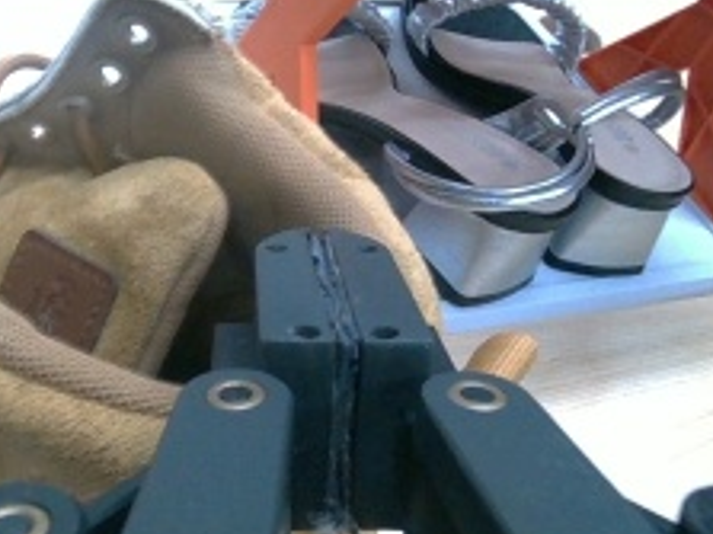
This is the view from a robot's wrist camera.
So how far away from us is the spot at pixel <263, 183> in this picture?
It's about 14.2 cm away.

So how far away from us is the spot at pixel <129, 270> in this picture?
It's about 13.3 cm away.

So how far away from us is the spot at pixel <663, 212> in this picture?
It's about 31.4 cm away.

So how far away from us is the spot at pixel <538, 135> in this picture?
It's about 31.1 cm away.

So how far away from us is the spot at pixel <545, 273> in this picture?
It's about 33.2 cm away.

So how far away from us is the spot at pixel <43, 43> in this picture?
It's about 36.5 cm away.

